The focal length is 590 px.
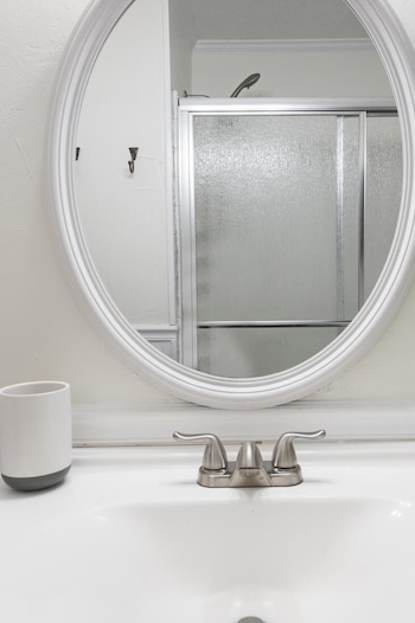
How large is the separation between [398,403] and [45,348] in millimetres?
605

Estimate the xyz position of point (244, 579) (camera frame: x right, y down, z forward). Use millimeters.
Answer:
(50, 352, 785)

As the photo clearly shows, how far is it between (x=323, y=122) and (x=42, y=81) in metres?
0.47

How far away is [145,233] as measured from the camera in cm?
100

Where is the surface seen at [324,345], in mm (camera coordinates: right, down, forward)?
(196, 56, 981)

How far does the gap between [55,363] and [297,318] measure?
415 millimetres

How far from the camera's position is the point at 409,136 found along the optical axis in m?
0.96

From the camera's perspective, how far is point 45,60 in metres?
1.00

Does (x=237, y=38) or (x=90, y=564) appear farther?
(x=237, y=38)

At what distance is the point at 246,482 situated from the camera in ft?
2.80

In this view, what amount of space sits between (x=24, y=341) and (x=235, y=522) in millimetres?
472

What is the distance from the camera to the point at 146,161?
3.24 feet

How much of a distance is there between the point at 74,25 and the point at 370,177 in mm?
551

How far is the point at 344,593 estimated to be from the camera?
28.7 inches

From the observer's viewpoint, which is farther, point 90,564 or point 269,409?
point 269,409

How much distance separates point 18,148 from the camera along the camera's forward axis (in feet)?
3.31

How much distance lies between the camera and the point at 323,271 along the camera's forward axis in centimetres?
97

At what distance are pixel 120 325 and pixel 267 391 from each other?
0.27 metres

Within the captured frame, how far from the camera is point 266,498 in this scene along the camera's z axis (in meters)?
0.83

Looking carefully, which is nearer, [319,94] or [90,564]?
[90,564]

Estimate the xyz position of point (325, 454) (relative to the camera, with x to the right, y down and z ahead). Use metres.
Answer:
(0.19, 0.23, 0.96)
